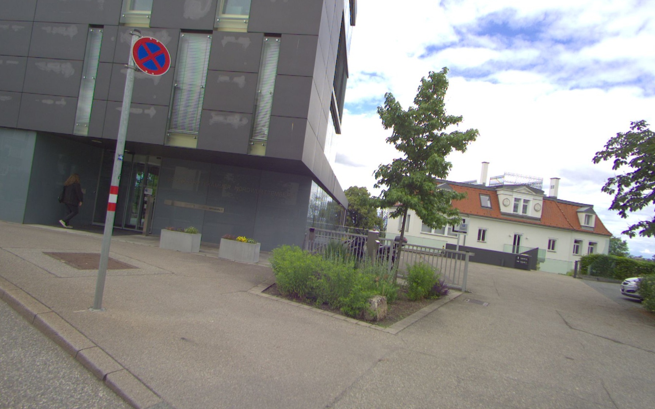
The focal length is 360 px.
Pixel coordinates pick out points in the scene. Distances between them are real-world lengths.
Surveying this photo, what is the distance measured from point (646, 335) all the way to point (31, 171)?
1654cm

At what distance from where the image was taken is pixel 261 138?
973cm

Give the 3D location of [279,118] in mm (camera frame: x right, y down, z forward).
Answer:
(-1259, -2183, 9521)

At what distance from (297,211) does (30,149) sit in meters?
8.39

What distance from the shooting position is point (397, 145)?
9.36 meters

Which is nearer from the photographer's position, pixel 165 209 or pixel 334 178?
pixel 165 209

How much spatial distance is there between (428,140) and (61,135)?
10.8 metres

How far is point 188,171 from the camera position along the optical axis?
1317cm

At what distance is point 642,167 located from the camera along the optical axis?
33.1 feet

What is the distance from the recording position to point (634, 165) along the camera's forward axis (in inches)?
373

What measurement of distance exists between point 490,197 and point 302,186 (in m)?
29.7

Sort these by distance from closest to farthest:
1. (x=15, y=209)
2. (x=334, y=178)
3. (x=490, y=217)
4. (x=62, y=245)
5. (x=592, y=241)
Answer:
(x=62, y=245) < (x=15, y=209) < (x=334, y=178) < (x=490, y=217) < (x=592, y=241)

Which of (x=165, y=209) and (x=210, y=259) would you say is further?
(x=165, y=209)

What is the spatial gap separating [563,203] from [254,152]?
132 ft

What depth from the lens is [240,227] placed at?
12940 millimetres

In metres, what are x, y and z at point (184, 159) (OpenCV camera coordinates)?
(-5.11, -1.56, 13.02)

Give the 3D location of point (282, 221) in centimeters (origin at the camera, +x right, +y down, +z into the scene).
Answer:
(-159, 59, 1283)

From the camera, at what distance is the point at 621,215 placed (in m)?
10.5

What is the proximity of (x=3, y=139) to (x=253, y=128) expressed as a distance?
26.8 feet

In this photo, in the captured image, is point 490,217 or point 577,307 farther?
point 490,217

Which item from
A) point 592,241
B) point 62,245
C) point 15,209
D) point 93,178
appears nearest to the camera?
point 62,245

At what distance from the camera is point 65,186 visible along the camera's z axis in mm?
11446

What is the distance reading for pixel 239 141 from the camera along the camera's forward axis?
967 centimetres
